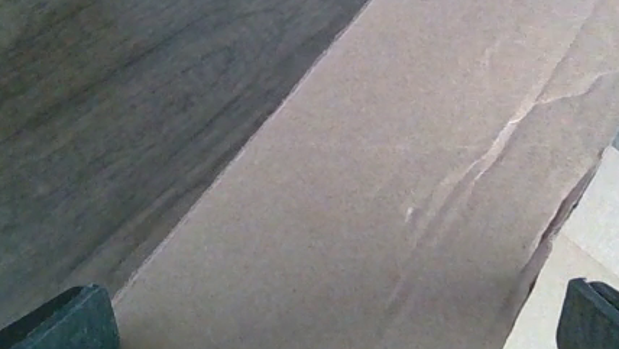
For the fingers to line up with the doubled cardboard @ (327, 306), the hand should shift 0.2 cm to the left.
